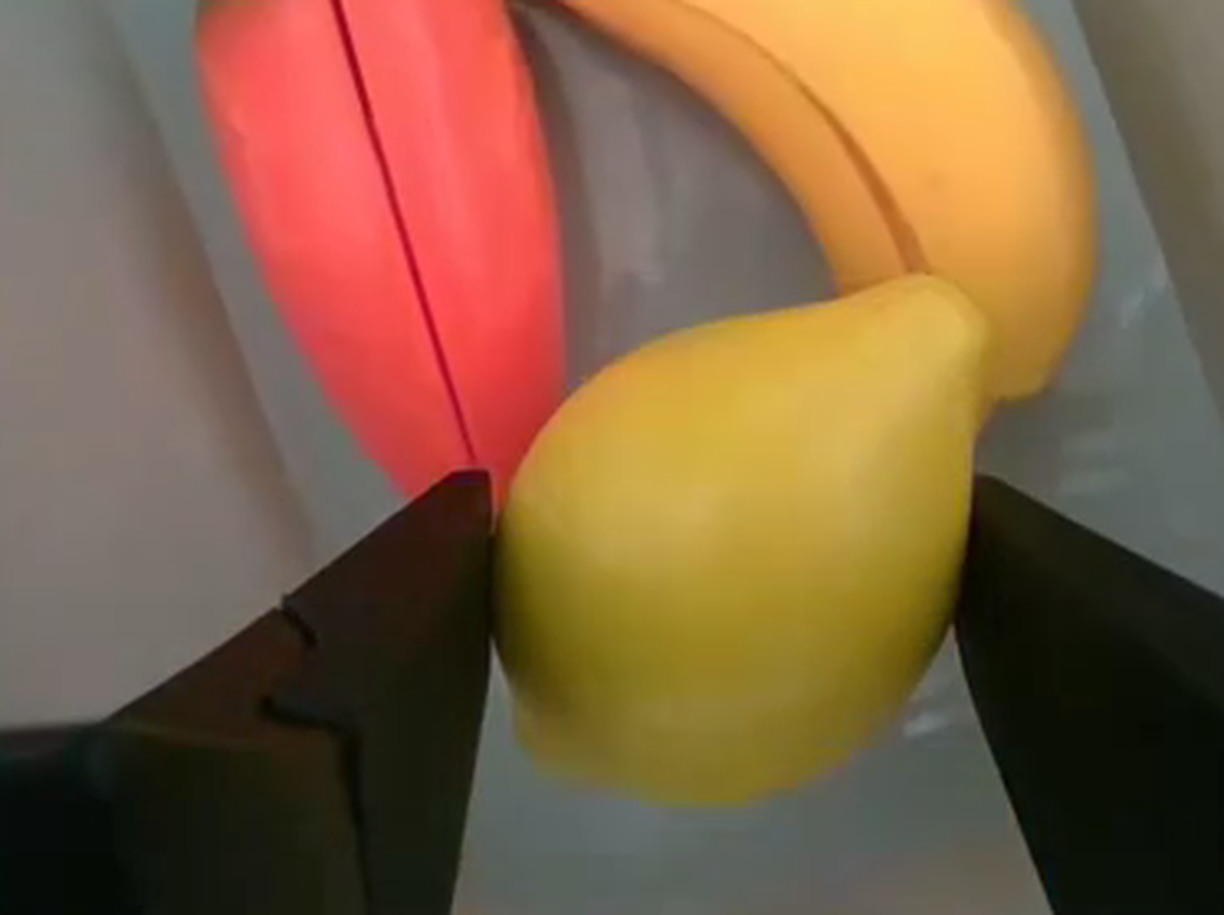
**Question:** I need the actual distance from the curved yellow banana at <822, 27> to the orange carrot at <382, 182>, not the on-screen one.
(a) 11.3 cm (b) 4.8 cm (c) 17.3 cm (d) 7.4 cm
**Answer:** (b)

**Question:** Which has the lower depth value, the yellow lemon at <723, 539> or the orange carrot at <382, 182>?
(a) the yellow lemon (b) the orange carrot
**Answer:** (a)

**Question:** 6 cm wide hole, the yellow lemon at <723, 539> pass or not
(a) No (b) Yes
**Answer:** (b)

